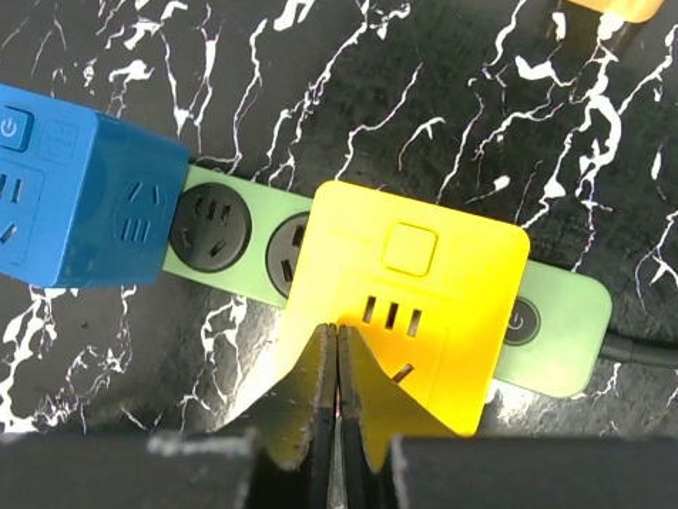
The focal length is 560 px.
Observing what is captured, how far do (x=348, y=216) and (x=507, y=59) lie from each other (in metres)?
0.130

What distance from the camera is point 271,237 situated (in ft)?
0.726

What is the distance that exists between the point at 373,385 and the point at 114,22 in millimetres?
251

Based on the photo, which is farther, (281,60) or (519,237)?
(281,60)

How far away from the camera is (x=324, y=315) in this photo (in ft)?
0.494

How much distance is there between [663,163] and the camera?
21.8cm

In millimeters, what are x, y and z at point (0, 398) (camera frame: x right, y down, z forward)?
(-174, 74, 284)

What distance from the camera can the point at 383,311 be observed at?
0.475 ft

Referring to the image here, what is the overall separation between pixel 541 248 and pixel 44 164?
0.606 ft

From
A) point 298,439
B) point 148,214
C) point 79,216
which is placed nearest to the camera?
point 298,439

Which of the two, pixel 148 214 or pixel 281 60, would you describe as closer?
pixel 148 214

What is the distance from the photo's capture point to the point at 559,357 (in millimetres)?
197

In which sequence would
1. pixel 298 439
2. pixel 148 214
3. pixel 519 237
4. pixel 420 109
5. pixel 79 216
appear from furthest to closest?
pixel 420 109
pixel 148 214
pixel 79 216
pixel 519 237
pixel 298 439

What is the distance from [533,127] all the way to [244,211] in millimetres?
123

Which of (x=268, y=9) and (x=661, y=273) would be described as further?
(x=268, y=9)

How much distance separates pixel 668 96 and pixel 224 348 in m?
0.215

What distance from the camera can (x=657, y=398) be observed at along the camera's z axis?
0.705ft

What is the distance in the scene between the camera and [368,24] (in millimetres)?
247

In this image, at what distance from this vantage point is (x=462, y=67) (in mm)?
237

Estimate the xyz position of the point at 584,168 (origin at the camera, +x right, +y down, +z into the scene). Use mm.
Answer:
(99, -34, 224)

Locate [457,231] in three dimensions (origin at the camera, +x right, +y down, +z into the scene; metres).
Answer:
(0.030, -0.006, 0.140)

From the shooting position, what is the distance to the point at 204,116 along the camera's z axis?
0.864ft

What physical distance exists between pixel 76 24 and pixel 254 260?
16.3 cm
